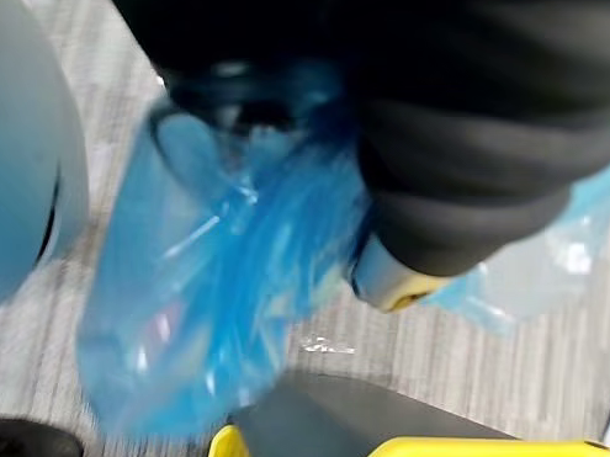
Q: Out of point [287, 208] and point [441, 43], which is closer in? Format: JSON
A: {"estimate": "point [441, 43]"}
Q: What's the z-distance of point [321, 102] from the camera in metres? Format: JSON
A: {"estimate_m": 0.08}
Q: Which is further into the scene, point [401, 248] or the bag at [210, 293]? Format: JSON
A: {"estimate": "bag at [210, 293]"}
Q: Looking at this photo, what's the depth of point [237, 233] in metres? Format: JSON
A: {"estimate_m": 0.09}
